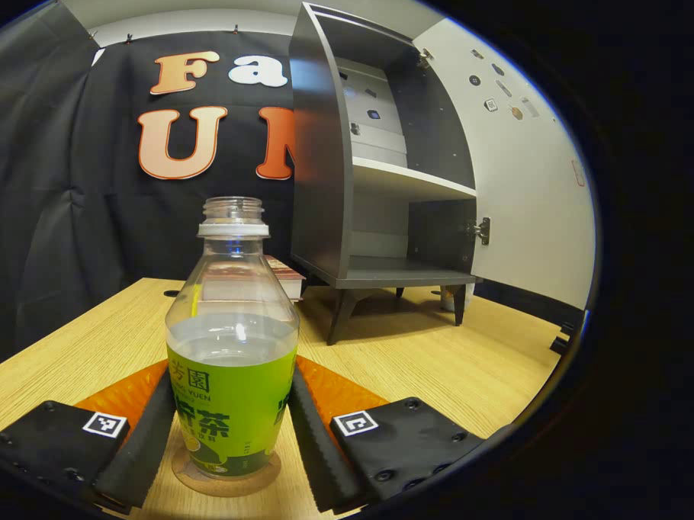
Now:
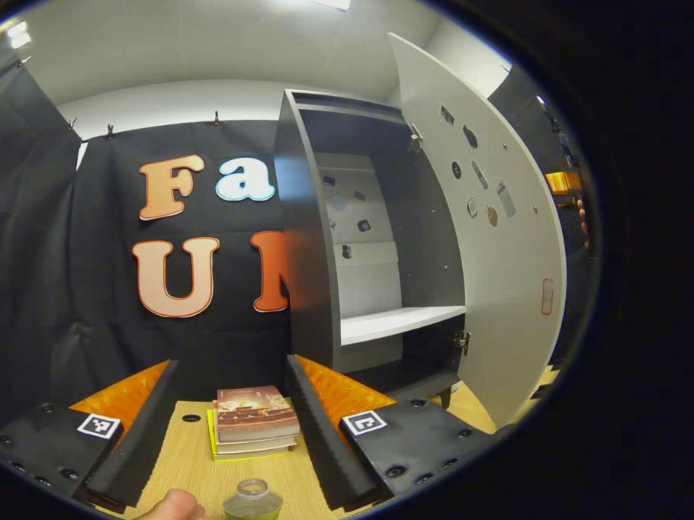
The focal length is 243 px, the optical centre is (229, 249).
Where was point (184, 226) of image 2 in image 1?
[193, 99]
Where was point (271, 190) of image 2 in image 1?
[284, 80]
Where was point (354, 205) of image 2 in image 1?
[365, 97]
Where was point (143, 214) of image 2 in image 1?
[154, 90]
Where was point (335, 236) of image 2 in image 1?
[348, 114]
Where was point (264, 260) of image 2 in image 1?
[271, 130]
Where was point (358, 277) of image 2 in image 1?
[367, 153]
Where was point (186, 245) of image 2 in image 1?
[193, 112]
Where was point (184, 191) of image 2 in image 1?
[198, 74]
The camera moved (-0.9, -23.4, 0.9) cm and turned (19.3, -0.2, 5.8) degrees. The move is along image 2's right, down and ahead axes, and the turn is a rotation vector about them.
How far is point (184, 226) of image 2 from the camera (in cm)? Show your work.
In image 1: (193, 99)
Lens distortion: too large to triangulate
Estimated depth ≈ 87.9 cm
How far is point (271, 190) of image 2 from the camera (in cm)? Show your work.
In image 1: (284, 80)
Lens distortion: too large to triangulate
Estimated depth ≈ 91.0 cm
